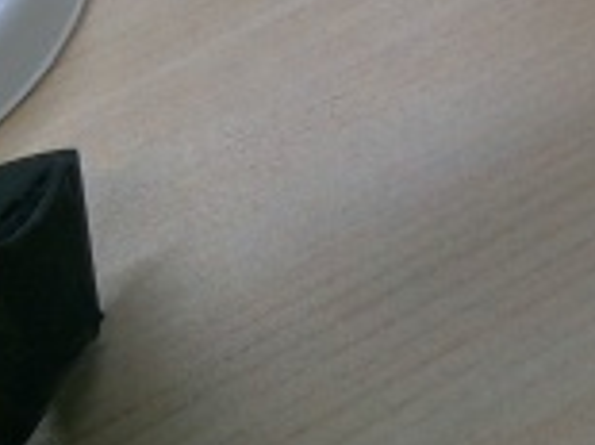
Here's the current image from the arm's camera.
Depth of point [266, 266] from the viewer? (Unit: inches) 4.2in or so.
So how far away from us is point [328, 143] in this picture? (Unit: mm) 112mm, roughly.
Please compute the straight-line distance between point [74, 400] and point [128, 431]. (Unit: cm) Roughly 0.8cm in a straight line.
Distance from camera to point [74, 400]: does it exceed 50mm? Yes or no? Yes.
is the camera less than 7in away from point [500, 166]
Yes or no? Yes.
